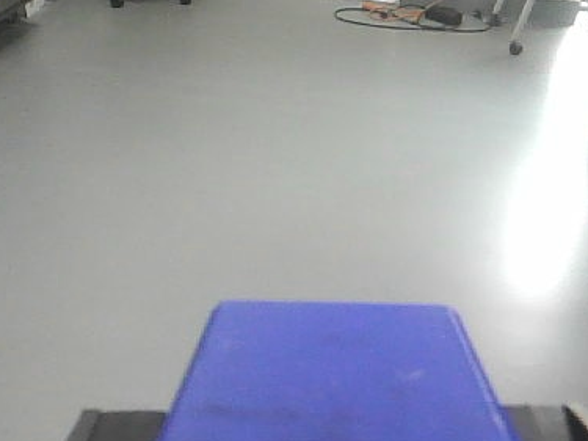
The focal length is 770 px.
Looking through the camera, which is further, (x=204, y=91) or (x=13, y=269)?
(x=204, y=91)

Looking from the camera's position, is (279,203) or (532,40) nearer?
(279,203)

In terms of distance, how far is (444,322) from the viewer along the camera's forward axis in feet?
0.36

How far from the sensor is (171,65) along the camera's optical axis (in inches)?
125.51

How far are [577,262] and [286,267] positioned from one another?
75.9cm

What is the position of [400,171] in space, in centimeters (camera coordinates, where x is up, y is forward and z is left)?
(15.3, 242.7, -33.6)

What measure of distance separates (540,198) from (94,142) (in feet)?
4.61

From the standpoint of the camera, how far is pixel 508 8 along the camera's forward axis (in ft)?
12.95

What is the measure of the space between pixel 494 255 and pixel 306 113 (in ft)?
3.41

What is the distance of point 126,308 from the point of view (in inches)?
69.58

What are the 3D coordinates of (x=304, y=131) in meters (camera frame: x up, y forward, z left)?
(0.308, 2.676, -0.039)

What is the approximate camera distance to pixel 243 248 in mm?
1997

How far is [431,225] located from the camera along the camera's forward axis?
84.25 inches

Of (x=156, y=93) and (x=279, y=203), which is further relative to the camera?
(x=156, y=93)

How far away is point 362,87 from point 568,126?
793mm

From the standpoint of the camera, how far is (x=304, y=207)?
2.20m

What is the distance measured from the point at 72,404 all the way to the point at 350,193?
3.509 feet

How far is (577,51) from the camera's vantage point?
355.3 cm

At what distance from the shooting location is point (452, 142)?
8.640 feet

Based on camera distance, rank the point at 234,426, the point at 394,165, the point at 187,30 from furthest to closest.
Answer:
the point at 187,30 > the point at 394,165 > the point at 234,426

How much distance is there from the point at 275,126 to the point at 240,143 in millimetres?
182

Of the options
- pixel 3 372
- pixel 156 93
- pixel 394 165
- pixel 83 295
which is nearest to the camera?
pixel 3 372

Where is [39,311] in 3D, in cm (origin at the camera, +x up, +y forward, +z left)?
(-20.3, 175.0, 56.2)
